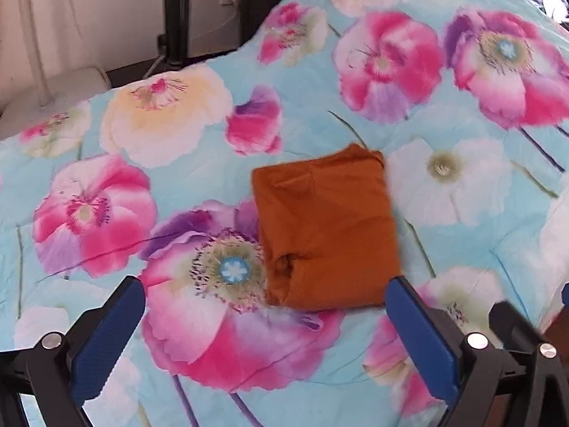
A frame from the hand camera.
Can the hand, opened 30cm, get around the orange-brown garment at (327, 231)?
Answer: Yes
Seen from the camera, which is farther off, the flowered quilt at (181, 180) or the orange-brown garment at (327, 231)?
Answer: The flowered quilt
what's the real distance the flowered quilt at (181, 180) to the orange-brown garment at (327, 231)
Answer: 0.211m
